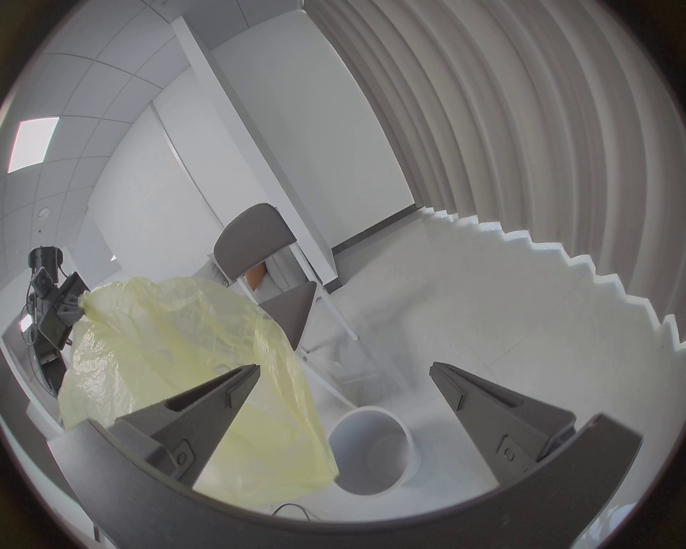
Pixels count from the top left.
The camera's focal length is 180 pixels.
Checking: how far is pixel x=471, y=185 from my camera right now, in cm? approximately 103.7 cm
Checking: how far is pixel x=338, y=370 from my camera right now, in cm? approximately 84.3 cm
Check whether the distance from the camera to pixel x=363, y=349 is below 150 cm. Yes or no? yes
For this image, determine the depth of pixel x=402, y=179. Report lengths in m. approximately 1.885 m
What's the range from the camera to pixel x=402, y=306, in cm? approximately 98.9 cm
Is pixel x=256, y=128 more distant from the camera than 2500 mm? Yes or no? no
